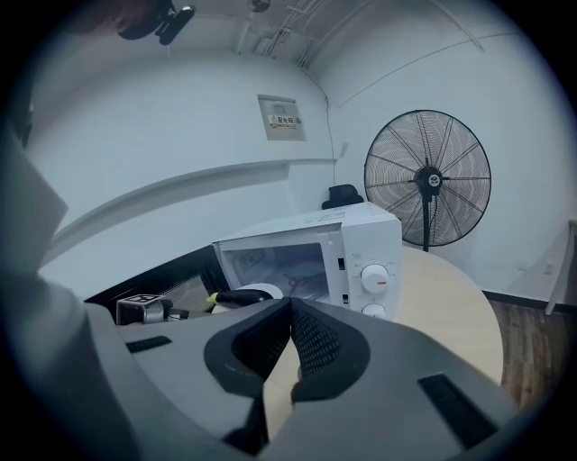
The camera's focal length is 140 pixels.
Distance from camera to point <186, 127> minus distance to the microwave at <352, 243>: what is it (millimeters)? Return JSON.
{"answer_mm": 586}
Distance from camera to point <265, 198> minus distance to point <352, 248>: what is it (millimeters)? Return JSON.
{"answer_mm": 1073}
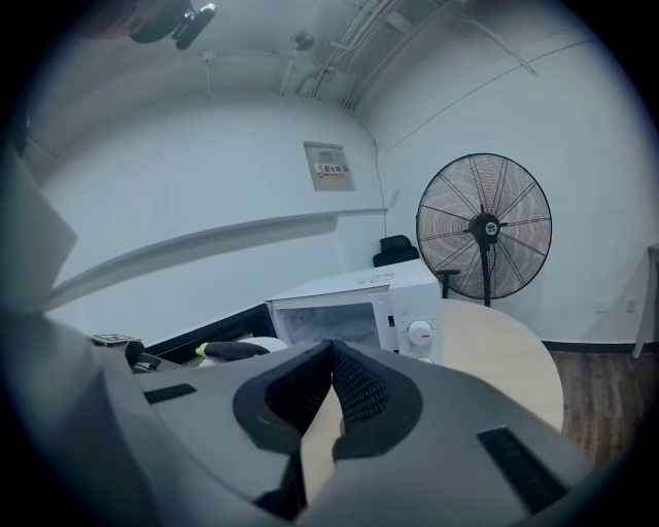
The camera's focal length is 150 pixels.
Distance from camera to point <274, 240> minus distance to the microwave at <383, 301>: what is it (millimeters)? Return JSON.
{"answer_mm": 942}
Distance from camera to point <191, 231> minus distance to point <323, 318>: what is it (millimeters)? Return JSON.
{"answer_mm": 198}
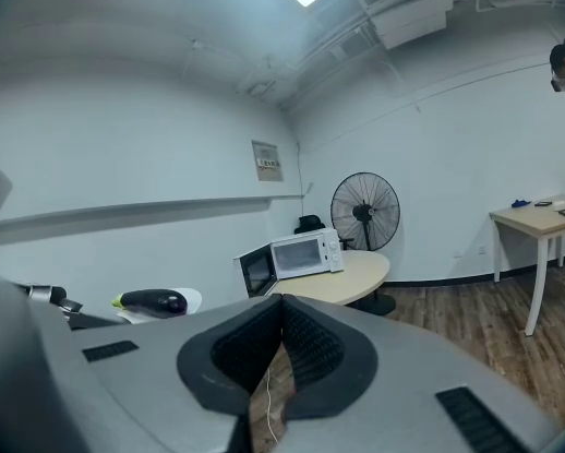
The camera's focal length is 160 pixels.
Distance from camera to point <232, 99> minus distance to the microwave at <301, 255>: what is it (millimeters)? Return JSON.
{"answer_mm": 729}
Distance from camera to point <347, 181> minus distance to point <283, 272>: what is it (millimeters)? Return JSON.
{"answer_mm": 483}
